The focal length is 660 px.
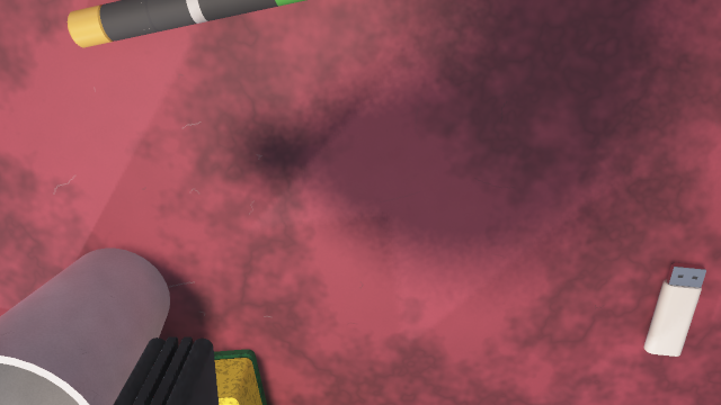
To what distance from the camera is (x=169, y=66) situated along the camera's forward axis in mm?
270

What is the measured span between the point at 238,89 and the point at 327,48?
0.041 metres

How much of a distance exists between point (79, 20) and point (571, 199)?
210 millimetres

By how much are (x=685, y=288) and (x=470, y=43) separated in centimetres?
14.2

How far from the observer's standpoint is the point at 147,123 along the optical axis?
0.280m

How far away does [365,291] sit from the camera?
1.003ft

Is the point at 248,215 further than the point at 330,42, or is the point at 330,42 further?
the point at 248,215

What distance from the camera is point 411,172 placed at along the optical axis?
282 mm

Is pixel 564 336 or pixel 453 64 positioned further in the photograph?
pixel 564 336

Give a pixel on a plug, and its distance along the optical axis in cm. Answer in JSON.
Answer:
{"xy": [675, 309], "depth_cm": 29.2}

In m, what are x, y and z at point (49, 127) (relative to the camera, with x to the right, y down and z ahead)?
(-0.133, -0.032, 0.283)

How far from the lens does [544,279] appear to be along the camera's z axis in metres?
0.298

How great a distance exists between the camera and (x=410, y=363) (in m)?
0.320

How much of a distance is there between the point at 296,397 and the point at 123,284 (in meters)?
0.107

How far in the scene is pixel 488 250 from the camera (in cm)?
29.4

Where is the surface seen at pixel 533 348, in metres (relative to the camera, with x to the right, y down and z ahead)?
(0.081, 0.069, 0.312)

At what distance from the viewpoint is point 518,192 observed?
0.927ft

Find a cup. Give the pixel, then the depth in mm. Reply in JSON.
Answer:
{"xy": [81, 331], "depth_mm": 238}
